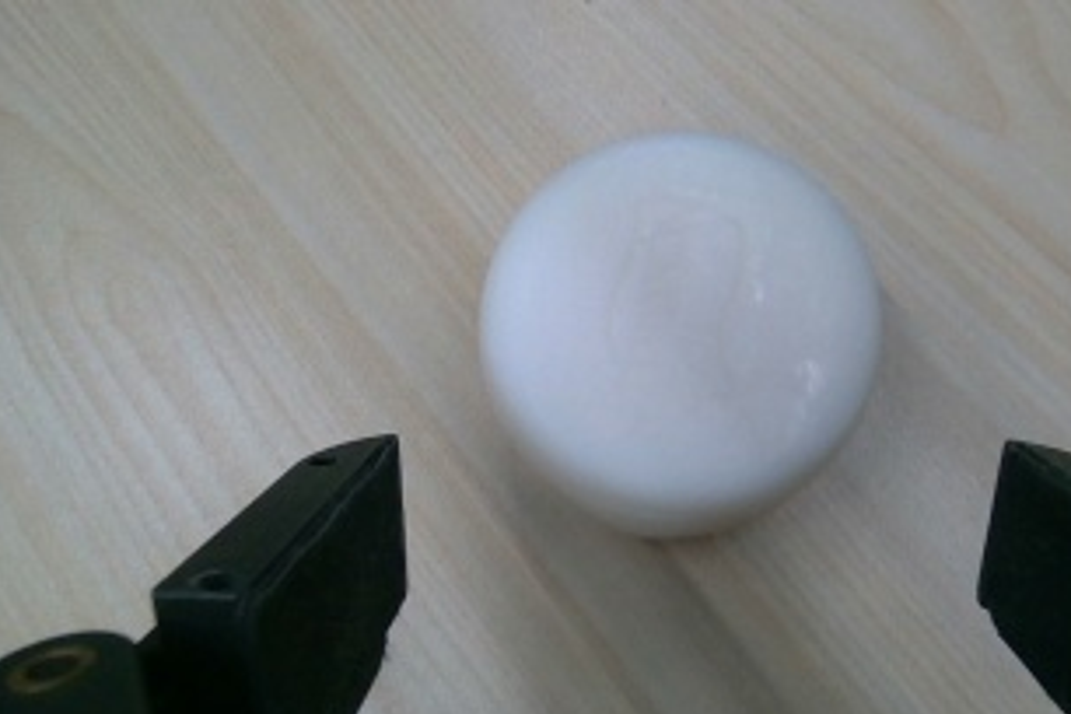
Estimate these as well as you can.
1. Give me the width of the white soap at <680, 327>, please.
0.064 metres
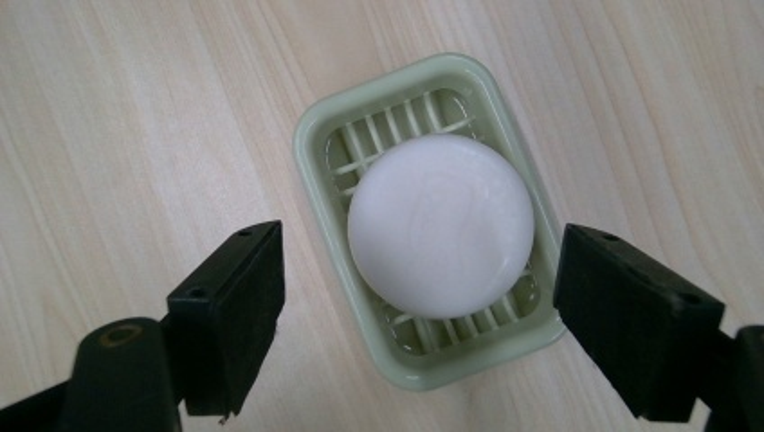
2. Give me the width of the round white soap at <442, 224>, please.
0.064 metres
